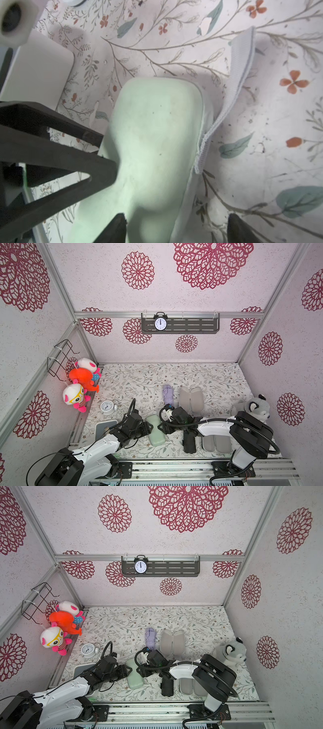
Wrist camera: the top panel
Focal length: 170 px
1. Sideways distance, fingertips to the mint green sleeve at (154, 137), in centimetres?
1.5 centimeters to the left
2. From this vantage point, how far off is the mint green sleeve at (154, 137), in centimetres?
about 10.7 centimeters
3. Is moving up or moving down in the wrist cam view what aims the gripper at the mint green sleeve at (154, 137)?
up
